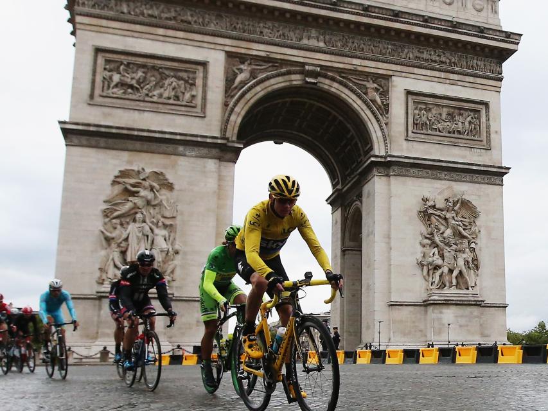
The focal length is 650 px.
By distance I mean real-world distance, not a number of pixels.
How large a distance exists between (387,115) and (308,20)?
17.1 feet

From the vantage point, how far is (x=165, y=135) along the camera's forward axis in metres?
24.3

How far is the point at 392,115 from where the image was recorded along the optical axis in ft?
90.4

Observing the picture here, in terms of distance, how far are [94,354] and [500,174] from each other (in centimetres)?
1830

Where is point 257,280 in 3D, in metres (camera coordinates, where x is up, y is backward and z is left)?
(-0.65, -5.65, 0.14)

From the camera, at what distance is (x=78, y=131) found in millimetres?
23566

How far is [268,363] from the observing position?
5.59 m

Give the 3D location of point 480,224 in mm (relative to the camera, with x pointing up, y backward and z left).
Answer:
(-804, -27371, -8771)

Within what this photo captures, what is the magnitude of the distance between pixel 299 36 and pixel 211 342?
21.1 m

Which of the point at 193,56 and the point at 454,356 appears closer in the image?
the point at 454,356

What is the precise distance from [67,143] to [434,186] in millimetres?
14884

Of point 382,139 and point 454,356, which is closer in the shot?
point 454,356

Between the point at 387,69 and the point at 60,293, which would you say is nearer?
the point at 60,293

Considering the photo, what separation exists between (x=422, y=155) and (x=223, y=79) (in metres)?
8.97

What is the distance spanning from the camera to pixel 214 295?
7.30 m

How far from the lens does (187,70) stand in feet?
83.1

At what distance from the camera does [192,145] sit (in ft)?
81.0

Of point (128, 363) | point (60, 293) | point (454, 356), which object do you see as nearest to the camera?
point (128, 363)

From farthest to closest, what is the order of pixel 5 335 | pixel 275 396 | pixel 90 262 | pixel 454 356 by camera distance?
pixel 90 262, pixel 454 356, pixel 5 335, pixel 275 396

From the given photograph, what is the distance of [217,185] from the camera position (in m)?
25.0

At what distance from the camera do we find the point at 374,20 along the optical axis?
89.3 feet

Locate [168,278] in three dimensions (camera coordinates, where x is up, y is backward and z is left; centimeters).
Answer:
(-265, -2344, 382)

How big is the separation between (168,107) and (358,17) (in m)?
8.88
